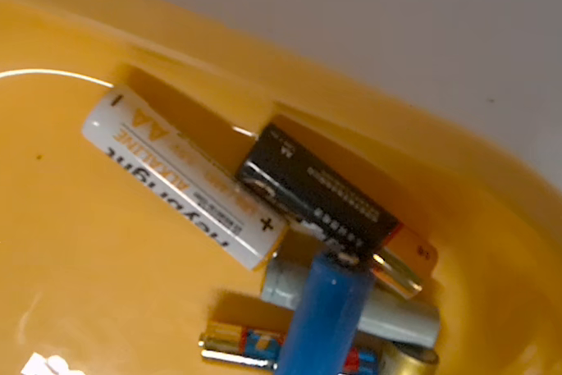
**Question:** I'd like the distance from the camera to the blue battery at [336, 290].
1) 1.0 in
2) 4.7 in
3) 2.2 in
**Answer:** 2)

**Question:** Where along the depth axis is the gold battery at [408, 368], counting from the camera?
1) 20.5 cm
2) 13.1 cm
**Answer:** 2)

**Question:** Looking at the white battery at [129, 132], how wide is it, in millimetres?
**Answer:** 13 mm

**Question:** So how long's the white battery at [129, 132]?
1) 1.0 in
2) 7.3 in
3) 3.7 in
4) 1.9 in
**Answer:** 4)

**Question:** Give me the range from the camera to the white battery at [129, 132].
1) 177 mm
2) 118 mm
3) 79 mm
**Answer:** 2)

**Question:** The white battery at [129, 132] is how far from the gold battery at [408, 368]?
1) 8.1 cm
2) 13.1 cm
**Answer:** 1)

